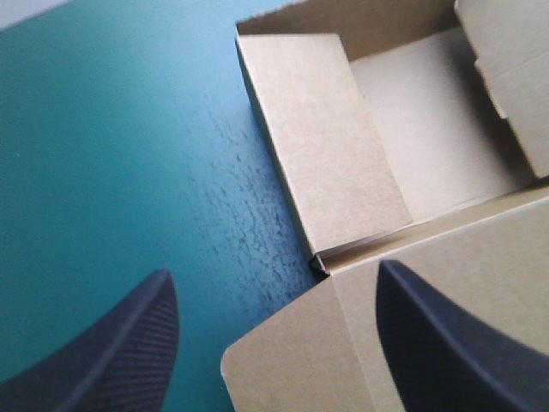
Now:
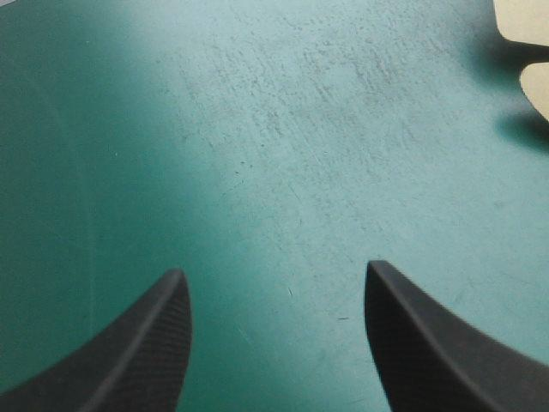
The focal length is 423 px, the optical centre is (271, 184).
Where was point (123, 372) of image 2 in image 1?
on the gripper
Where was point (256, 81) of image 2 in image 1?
[242, 240]
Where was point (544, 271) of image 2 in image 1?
out of view
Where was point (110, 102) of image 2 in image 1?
[53, 263]
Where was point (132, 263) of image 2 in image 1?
out of view
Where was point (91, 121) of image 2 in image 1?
[30, 293]
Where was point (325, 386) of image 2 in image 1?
out of view
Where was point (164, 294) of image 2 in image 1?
on the gripper
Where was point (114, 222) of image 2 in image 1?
out of view
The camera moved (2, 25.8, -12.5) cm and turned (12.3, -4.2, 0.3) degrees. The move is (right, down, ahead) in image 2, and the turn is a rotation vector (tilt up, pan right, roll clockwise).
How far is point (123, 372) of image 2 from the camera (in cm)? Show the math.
Same point in image 1: it moves with the camera, so can't triangulate
Depth ≈ 7.3 cm
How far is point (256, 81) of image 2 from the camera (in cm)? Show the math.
Same point in image 1: (242, 240)
Lens distortion: small
Corrected for the turn = (242, 240) rotated by (-12.3, 4.2, -0.3) degrees = (273, 336)
Shift in y = 336 − 81 = 255 px
Pixels from centre = 336 − 184 = 152 px
Depth = (focal length × move down − pixels from centre × move ahead) / shift = (423 × 25.8 − 152 × (-12.5)) / 255 = (10913.4 − (-1900)) / 255 = 12813.4 / 255 = 50.2 cm
